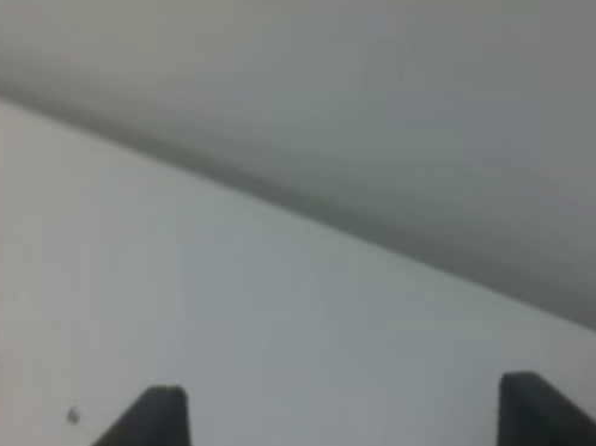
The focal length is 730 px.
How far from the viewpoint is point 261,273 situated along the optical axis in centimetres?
49.5

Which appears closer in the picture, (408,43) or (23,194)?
(408,43)

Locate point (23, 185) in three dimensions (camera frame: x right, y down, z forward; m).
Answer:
(-0.196, -0.026, 0.528)

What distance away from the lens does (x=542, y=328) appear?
1.574ft

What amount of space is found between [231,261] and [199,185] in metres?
0.070

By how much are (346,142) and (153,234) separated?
148 millimetres

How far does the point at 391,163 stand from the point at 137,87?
202 mm

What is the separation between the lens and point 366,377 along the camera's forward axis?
17.86 inches

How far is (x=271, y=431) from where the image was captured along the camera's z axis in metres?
0.430

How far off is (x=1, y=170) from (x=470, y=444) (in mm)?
374

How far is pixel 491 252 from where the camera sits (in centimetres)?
52.9

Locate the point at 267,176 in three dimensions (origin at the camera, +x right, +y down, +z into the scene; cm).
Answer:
(-2.4, -3.7, 57.0)

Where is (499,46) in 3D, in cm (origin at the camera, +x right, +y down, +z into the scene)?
(10.7, -9.4, 38.9)

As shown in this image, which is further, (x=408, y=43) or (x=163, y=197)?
(x=163, y=197)

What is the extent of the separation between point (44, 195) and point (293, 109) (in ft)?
0.614

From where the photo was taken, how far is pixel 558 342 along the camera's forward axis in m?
0.474

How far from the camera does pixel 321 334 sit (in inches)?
18.50

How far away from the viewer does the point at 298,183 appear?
0.561m

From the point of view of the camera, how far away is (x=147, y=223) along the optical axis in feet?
1.688

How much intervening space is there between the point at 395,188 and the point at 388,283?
0.233 ft
